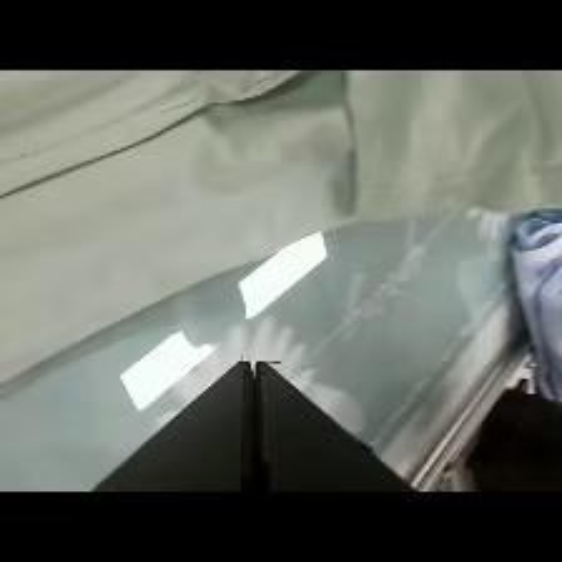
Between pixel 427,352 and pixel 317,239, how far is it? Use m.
About 0.167 m
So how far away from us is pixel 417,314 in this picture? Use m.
About 0.439 m
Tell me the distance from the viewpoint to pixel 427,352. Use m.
About 0.461 m
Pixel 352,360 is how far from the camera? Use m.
About 0.394 m
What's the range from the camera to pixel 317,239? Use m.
About 0.346 m
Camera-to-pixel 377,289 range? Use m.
About 0.398 m
